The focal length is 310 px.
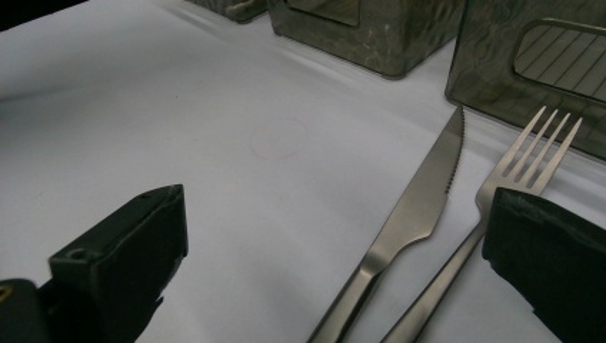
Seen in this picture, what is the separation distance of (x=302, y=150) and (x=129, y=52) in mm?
248

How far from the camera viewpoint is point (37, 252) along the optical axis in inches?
6.84

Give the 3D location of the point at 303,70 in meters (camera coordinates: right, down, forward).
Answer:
(0.002, -0.082, 0.249)

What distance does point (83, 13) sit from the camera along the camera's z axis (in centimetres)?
41.7

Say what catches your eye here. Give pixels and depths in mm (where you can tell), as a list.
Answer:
- knife (403,220): 150 mm
- fork (486,196)

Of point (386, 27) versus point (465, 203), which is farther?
point (386, 27)

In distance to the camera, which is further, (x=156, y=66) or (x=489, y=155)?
(x=156, y=66)

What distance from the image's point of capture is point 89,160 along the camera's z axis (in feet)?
0.714

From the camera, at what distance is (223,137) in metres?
0.211

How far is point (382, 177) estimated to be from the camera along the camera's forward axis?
0.558 ft

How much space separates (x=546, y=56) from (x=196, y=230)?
25.9 cm

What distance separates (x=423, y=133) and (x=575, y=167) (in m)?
0.076

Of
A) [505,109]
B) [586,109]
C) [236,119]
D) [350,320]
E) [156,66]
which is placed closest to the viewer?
[350,320]

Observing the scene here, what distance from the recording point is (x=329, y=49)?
25.1 cm

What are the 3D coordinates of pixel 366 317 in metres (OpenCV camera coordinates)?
(0.027, 0.060, 0.127)

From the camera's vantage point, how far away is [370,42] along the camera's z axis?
0.709 feet

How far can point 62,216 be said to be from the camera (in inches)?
7.41

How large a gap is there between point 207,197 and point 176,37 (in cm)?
22.8
